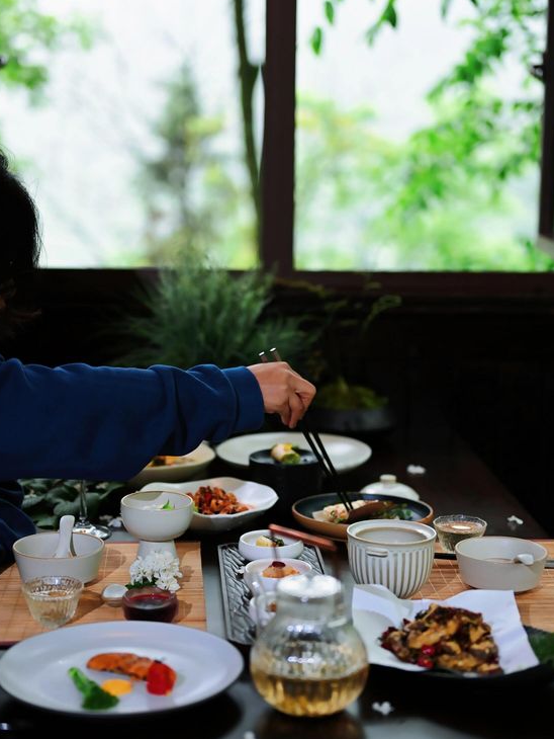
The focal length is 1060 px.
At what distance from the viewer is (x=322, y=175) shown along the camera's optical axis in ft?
21.0

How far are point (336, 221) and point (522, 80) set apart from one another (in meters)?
1.53

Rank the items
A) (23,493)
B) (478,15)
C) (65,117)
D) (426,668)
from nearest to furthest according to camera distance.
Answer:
(426,668)
(23,493)
(478,15)
(65,117)

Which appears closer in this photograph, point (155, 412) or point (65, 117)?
point (155, 412)

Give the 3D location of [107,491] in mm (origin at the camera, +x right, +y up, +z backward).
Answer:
(-314, -226, -1963)

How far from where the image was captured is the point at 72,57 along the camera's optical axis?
5.85 metres

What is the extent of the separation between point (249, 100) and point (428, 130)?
3.30 feet

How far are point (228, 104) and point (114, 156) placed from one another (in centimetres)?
75

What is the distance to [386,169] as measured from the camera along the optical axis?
20.6 ft

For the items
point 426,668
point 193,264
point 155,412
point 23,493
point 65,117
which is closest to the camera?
point 426,668

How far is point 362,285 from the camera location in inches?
126

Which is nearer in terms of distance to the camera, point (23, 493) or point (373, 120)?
point (23, 493)

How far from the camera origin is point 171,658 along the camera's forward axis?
3.88 ft

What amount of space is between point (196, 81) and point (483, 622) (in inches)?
206

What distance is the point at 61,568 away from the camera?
1.41 m

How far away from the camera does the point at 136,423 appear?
4.57 feet

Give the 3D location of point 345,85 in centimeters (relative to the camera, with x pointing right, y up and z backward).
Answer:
(39, 162, -603)

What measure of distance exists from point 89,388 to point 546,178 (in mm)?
2300

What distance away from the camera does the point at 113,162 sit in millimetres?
6172

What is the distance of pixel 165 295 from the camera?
273 centimetres

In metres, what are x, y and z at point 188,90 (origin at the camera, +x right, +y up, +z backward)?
(-0.51, 1.61, -6.10)

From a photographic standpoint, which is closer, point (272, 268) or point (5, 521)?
point (5, 521)

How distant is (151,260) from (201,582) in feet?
15.9
